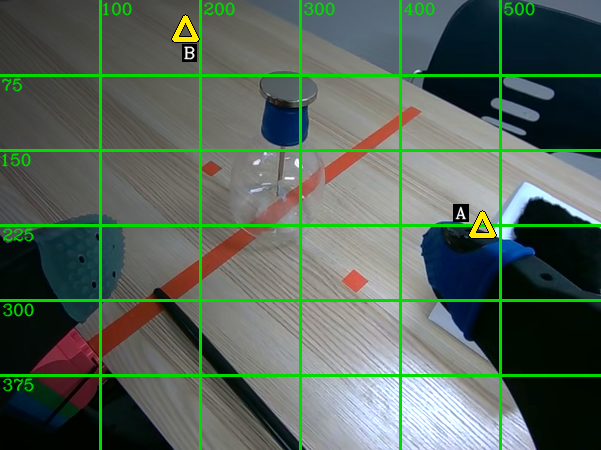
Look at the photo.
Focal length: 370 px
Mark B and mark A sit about 59.5 cm from each other.
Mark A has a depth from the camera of 43.5 cm.
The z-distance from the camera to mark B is 65.4 cm.
